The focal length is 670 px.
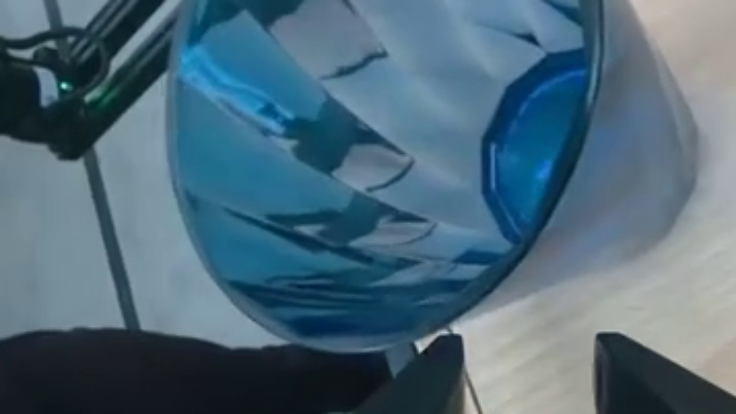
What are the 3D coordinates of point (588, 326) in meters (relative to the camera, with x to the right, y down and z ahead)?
(0.066, 0.036, 0.191)

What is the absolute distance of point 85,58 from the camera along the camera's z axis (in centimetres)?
61.3

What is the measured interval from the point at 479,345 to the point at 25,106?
1.668ft

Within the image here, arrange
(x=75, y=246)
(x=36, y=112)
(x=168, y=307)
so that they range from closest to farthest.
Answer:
(x=36, y=112)
(x=168, y=307)
(x=75, y=246)

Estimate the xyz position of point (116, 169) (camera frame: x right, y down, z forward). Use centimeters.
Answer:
(-74.8, -10.8, 214.9)

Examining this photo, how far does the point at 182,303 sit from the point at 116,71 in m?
1.402

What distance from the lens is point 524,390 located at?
0.202 meters

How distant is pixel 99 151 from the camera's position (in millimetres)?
2210

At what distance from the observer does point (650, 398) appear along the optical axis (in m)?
0.076

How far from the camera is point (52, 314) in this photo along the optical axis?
7.638ft

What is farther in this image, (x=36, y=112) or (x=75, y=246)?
(x=75, y=246)

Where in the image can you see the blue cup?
(403, 97)

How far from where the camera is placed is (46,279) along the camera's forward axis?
93.20 inches

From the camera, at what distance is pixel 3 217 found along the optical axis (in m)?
2.580

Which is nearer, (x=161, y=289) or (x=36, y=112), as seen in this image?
(x=36, y=112)

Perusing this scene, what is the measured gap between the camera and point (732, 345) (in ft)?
0.542

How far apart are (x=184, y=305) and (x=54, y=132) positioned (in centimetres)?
135.8

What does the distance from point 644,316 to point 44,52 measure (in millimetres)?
581
